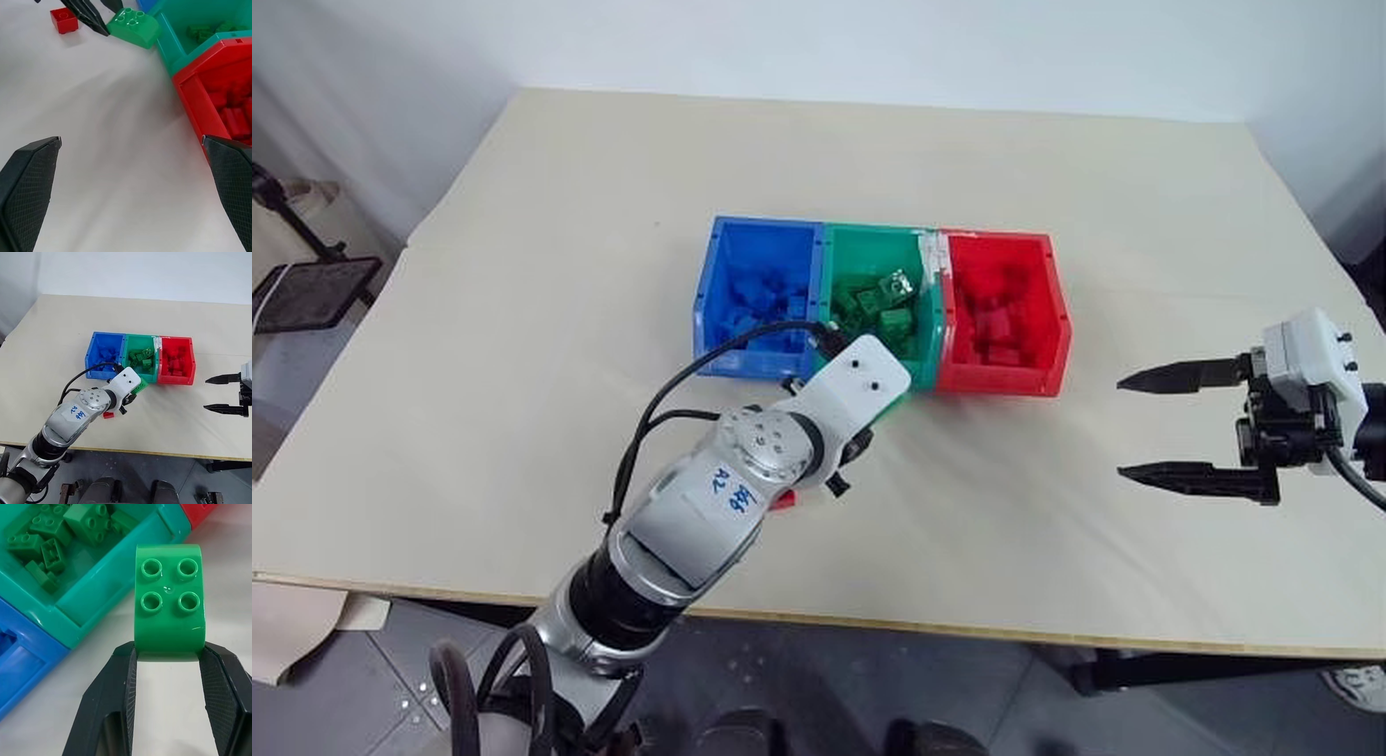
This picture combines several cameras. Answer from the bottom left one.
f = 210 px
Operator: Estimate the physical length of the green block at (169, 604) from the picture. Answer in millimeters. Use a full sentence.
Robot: Judging from the image, the green block at (169, 604) is about 52 mm long.
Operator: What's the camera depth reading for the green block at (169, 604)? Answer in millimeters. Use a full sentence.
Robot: The depth of the green block at (169, 604) is 88 mm.
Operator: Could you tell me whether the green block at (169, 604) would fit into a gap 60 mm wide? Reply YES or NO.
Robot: YES
